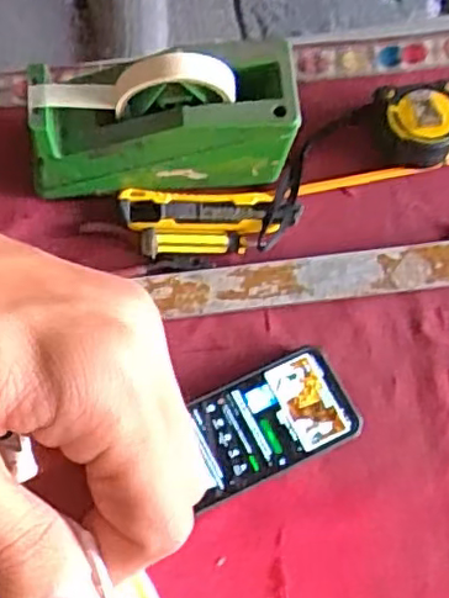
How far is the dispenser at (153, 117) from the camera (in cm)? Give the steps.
Opposite edges: (28, 133), (300, 107)
Real span parallel to the image plane: about 21.2 cm
Span in the image = sqrt((300 - 28)^2 + (133 - 107)^2) = 273 px
Focal length: about 740 px
Depth = focal length * real span / span in the image = 740 * 21.2 / 273 = 57.5 cm
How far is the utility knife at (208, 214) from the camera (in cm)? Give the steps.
Opposite edges: (119, 211), (299, 213)
Real span parallel to the image plane: about 14.9 cm
Span in the image = sqrt((299 - 119)^2 + (213 - 211)^2) = 180 px
Depth = focal length * real span / span in the image = 740 * 14.9 / 180 = 61.3 cm
